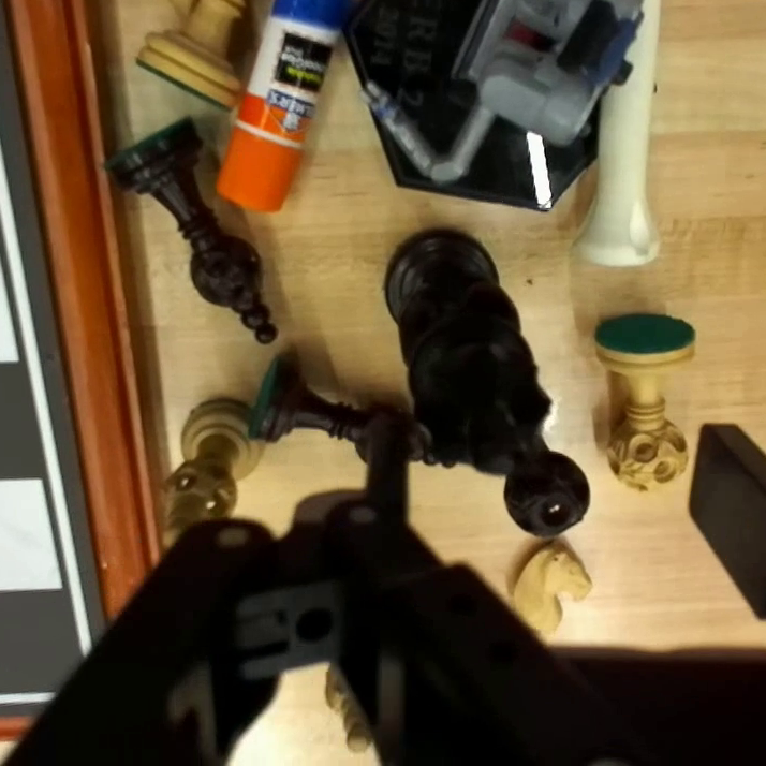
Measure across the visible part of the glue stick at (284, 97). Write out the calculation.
Real size ≈ 1.9 cm
Endpoints: (247, 86), (317, 107)
Size in the image = sqrt((317 - 247)^2 + (107 - 86)^2) = 73 px
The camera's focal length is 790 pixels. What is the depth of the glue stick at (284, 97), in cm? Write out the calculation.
Distance from the camera = focal length * real size / size in the image = 790 * 1.9 / 73 = 20.6 cm
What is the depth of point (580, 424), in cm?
27.1
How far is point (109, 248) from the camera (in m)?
0.231
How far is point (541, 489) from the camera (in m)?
0.232
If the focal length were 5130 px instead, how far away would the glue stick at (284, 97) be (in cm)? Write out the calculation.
Distance from the camera = focal length * real size / size in the image = 5130 * 1.9 / 73 = 133.5 cm
